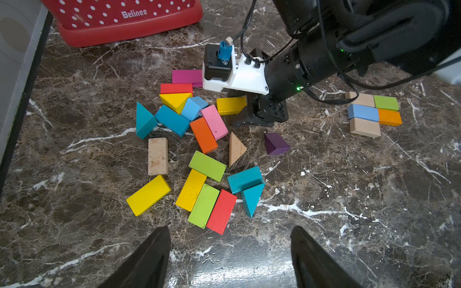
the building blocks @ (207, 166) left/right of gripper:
left
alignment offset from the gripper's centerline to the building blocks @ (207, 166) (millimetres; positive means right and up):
-36, -71
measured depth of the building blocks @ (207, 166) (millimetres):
279
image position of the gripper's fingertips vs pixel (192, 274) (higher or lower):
higher
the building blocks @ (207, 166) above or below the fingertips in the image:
above
